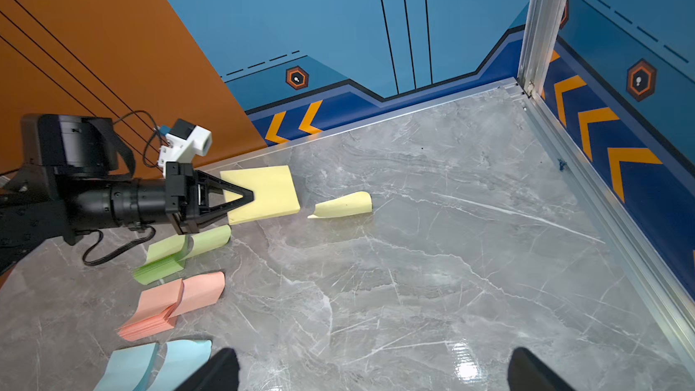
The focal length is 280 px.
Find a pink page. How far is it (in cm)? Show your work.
Pixel: (204, 287)
Opposite edges: (191, 277), (201, 307)
Size in pixels = √((201 − 191)² + (307 − 277)²) = 32 px
Actual size ≈ 5.5 cm
Distance from the camera = focal length × actual size / size in pixels = 280 × 5.5 / 32 = 48.1 cm
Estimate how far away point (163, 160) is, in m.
0.383
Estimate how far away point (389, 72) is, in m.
0.558
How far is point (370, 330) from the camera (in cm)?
36.5
